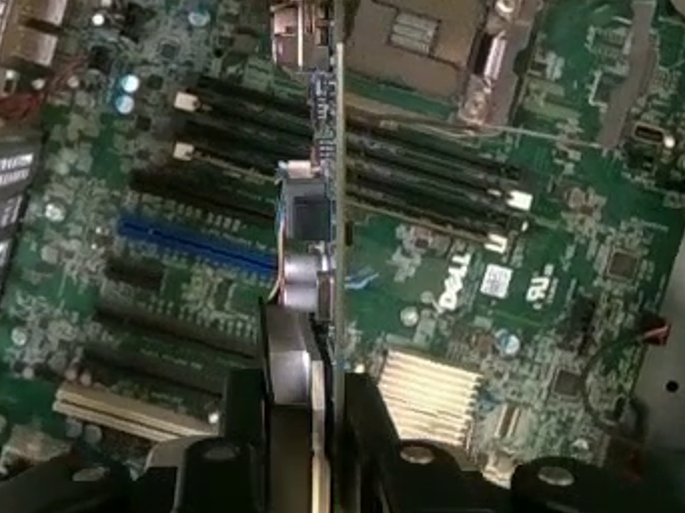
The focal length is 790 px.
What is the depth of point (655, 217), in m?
0.345
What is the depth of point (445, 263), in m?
0.348
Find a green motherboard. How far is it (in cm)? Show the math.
Pixel: (515, 239)
Opposite edges: (46, 92), (682, 238)
Size in pixels = sqrt((682 - 46)**2 + (238 - 92)**2) = 653 px
Actual size ~ 28.8 cm
Distance = focal length * actual size / size in pixels = 790 * 28.8 / 653 = 34.8 cm
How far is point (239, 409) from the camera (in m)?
0.128
